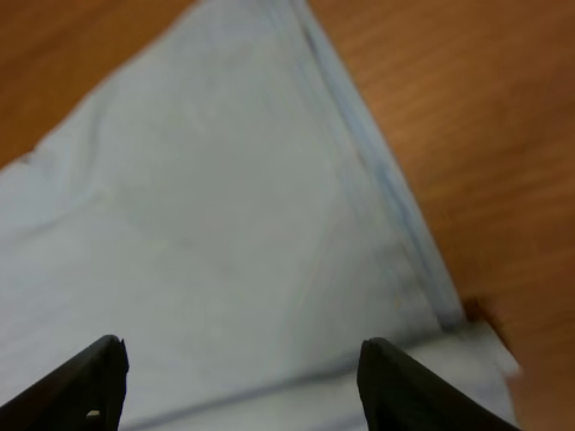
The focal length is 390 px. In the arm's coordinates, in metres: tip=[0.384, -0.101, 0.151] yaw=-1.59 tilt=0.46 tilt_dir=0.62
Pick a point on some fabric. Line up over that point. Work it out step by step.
Fabric: pixel (192, 229)
Spot straight below the gripper: (313, 255)
Error right in the image ≈ -0.084 m
Error up in the image ≈ 0.013 m
Image right, in the arm's axes = (cos(yaw), sin(yaw)) = (cos(-1.59), sin(-1.59)) = (-0.019, -1.000)
Image up, in the arm's axes = (-sin(yaw), cos(yaw)) = (1.000, -0.019)
Move = error right × image right + error up × image up = -0.084 × (-0.019, -1.000) + 0.013 × (1.000, -0.019) = (0.015, 0.084) m
New position = tip + move = (0.384, -0.101) + (0.015, 0.084) = (0.399, -0.017) m
Length of the move = √(0.015² + 0.084²) = 0.085 m
Lined up to begin with (within 0.02 m)? 0.085 ≥ 0.02, so no
